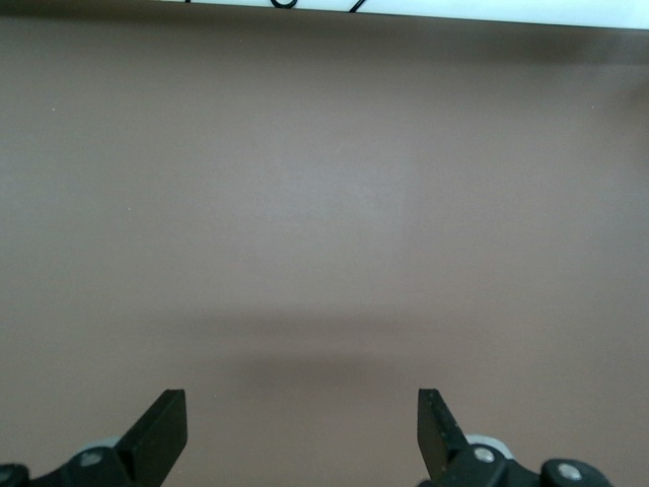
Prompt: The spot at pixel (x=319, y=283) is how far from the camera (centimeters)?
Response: 55.0 cm

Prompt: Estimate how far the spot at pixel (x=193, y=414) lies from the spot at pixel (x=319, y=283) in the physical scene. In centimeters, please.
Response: 25.5 cm

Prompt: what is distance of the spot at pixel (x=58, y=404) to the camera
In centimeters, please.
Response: 54.1 cm

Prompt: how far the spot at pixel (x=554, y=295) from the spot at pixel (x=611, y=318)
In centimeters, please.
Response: 9.2 cm

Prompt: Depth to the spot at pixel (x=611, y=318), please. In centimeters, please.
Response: 56.4 cm

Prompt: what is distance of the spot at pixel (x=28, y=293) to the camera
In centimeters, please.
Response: 53.8 cm

